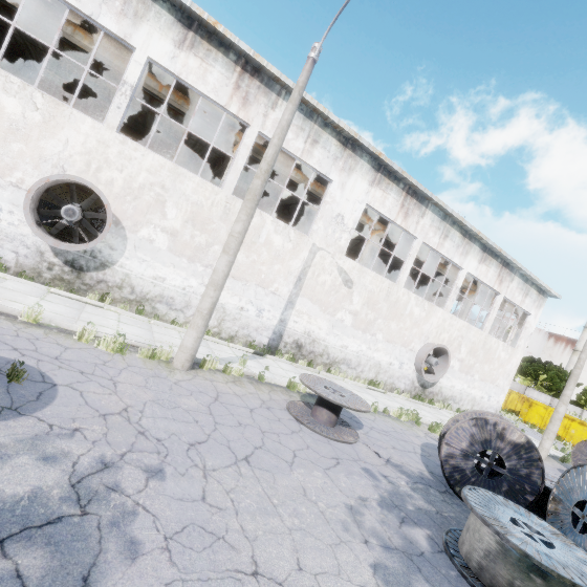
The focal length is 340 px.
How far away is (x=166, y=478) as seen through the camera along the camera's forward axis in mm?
4351

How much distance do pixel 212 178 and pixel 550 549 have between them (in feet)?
100

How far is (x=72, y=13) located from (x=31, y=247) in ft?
36.3

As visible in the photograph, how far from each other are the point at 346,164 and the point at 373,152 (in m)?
1.29

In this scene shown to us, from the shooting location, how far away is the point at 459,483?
25.0 ft

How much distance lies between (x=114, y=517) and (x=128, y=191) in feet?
33.9

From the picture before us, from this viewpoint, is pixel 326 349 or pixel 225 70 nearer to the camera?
pixel 225 70

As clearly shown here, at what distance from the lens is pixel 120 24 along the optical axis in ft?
34.1

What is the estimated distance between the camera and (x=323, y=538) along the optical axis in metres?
4.45

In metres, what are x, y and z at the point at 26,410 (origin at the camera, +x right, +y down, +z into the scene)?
(-3.59, 1.58, 4.55)

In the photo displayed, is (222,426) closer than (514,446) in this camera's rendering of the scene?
Yes

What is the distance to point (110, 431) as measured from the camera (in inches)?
191

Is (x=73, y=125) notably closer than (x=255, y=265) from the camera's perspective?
Yes

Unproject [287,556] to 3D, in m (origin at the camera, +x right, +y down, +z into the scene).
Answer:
(-0.06, 3.08, 3.90)

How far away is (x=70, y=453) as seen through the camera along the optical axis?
4101mm

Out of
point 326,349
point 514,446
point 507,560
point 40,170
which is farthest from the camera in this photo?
point 326,349

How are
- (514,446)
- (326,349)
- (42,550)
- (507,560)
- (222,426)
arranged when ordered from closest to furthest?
(42,550), (507,560), (222,426), (514,446), (326,349)

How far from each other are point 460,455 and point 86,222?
12773mm

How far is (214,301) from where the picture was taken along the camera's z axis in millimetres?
8503

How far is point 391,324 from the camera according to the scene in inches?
685

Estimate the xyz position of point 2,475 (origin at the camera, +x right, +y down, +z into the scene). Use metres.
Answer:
(-2.94, 1.85, 3.42)

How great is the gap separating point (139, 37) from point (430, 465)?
15.4 meters

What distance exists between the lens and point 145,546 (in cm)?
328
